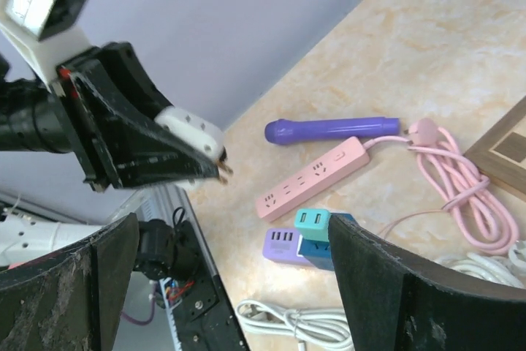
Which side of the purple cylinder at (331, 129), left or right, should a spoon go if it must sit between the purple cylinder at (331, 129) and the white plug in the picture?
Answer:
left
If the camera's view of one object were obstructed by the other after lining them up, which would be getting obstructed, the purple cylinder at (331, 129) or the white plug?
Answer:
the purple cylinder
After the white plug and the purple cylinder at (331, 129) trade places, the purple cylinder at (331, 129) ends up on which side of where it started in the image, right or left?
Answer:
left
If a cord tied at the lens exactly reached the white plug, would it be too short for the purple cylinder at (331, 129)?
Answer:
yes
